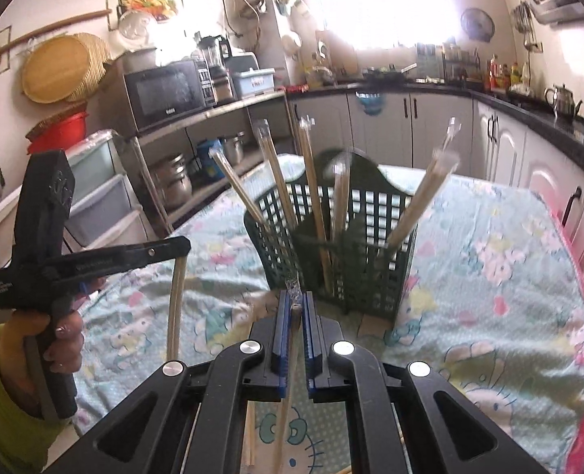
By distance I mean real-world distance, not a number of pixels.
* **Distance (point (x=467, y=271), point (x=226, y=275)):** 342 mm
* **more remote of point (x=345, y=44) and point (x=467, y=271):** Point (x=345, y=44)
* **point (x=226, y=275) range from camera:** 358 mm
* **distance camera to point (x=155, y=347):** 267 mm
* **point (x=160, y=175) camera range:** 900 mm
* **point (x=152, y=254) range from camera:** 168 mm
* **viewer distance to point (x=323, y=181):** 272 mm
